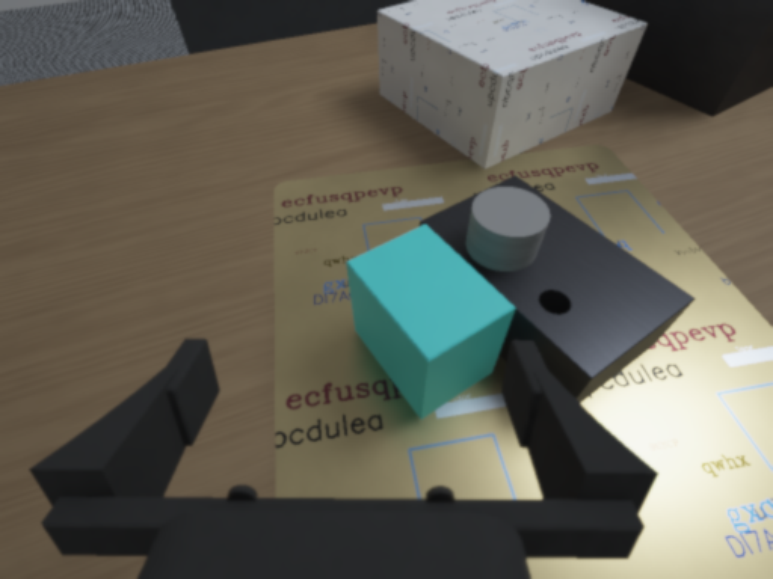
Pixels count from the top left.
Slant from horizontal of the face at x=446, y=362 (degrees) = 90
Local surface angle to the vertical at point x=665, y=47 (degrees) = 0
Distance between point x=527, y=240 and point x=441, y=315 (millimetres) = 64
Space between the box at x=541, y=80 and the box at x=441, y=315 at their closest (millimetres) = 154
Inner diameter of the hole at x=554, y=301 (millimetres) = 17
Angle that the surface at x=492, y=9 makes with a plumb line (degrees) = 90
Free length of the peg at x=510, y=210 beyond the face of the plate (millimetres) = 26
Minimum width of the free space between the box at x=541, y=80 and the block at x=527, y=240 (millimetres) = 72
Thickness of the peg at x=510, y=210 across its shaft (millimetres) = 41
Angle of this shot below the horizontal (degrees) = 51
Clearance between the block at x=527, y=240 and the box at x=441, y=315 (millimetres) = 11
